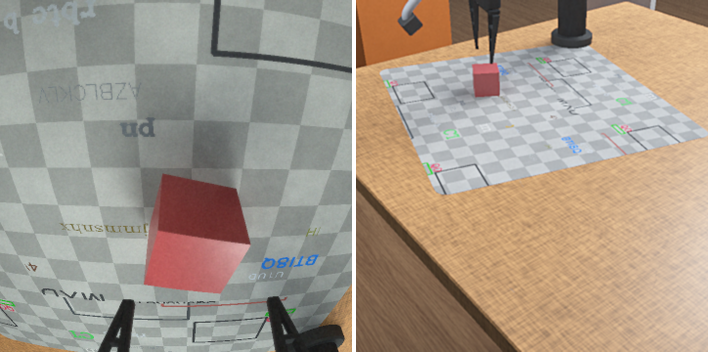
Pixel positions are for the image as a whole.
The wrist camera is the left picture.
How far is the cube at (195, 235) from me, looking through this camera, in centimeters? 12.3 centimeters
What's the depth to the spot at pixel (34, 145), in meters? 0.147 meters
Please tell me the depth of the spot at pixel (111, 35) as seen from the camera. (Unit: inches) 4.5 inches
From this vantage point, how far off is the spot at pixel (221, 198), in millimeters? 150 millimeters
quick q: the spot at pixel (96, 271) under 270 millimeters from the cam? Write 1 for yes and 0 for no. 1
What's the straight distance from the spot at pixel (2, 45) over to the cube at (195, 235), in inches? 5.3 inches
